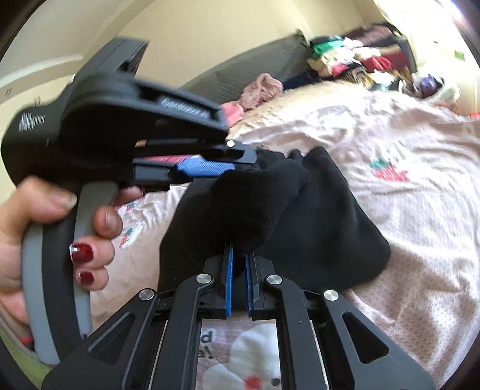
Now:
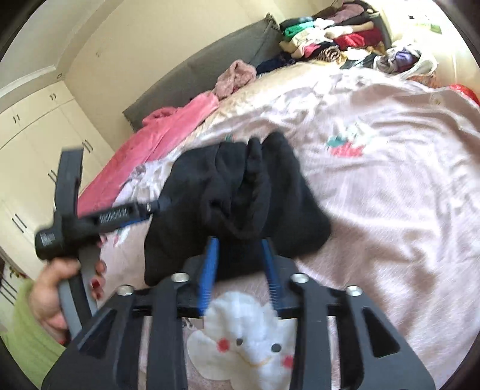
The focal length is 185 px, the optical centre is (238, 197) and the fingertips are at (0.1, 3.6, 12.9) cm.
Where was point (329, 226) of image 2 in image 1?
[389, 254]
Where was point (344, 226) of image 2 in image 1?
[401, 255]
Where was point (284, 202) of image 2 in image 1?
[338, 225]
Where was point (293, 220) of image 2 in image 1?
[349, 245]
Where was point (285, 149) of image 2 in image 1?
[330, 167]
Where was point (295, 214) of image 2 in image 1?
[351, 239]
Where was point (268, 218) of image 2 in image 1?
[319, 239]
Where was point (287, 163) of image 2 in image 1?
[336, 181]
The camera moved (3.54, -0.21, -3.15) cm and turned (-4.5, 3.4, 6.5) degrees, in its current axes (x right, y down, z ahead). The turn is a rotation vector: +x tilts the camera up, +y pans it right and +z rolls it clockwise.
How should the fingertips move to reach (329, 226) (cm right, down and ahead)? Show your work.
In image 1: (389, 254)
Lens distortion: too large to triangulate
Estimated depth ≈ 14.3 cm
Right of the camera ≈ 7.8 cm
Down from the camera ≈ 2.5 cm
From the fingertips = (right, down, depth) - fingertips = (7.8, 2.5, 14.3) - (0.1, 3.6, 12.9) = (7.7, -1.1, 1.4) cm
Would closing now pinch that exact spot? no
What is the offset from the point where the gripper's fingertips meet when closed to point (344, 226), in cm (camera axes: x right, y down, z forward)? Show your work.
In image 1: (401, 255)
Lens distortion: too large to triangulate
Estimated depth ≈ 14.0 cm
Right of the camera ≈ 9.2 cm
Down from the camera ≈ 2.5 cm
From the fingertips = (right, down, depth) - fingertips = (9.2, 2.5, 14.0) - (0.1, 3.6, 12.9) = (9.1, -1.1, 1.1) cm
Would closing now pinch that exact spot? no
